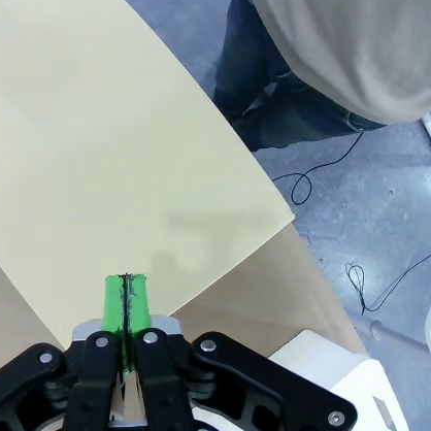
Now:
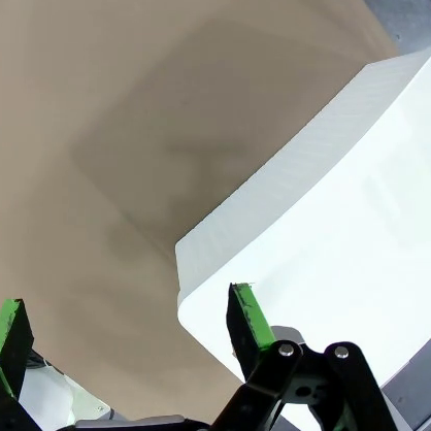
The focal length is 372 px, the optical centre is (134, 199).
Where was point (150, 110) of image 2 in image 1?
hidden
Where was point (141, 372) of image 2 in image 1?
out of view
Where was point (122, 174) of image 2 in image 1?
hidden
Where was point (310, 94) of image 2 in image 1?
hidden
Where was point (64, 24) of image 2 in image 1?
hidden
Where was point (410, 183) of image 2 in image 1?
out of view
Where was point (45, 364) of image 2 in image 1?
out of view
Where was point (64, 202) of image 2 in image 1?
hidden
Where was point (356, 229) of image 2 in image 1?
out of view
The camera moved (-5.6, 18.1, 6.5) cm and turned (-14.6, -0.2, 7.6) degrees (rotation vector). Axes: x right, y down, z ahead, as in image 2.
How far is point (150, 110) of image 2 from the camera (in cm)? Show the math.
In image 1: hidden, so can't triangulate
Estimated depth ~ 37.4 cm
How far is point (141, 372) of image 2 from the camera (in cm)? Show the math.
In image 1: out of view, so can't triangulate
Estimated depth ~ 44.9 cm
